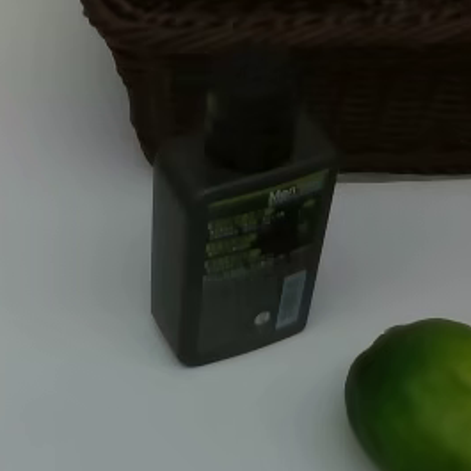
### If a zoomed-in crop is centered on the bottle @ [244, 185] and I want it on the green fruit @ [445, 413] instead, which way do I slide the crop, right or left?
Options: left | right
right

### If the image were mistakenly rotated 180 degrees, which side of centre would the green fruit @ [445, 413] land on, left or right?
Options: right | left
left

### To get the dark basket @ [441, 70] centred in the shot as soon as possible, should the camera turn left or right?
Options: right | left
right

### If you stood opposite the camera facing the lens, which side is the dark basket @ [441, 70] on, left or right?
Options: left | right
left

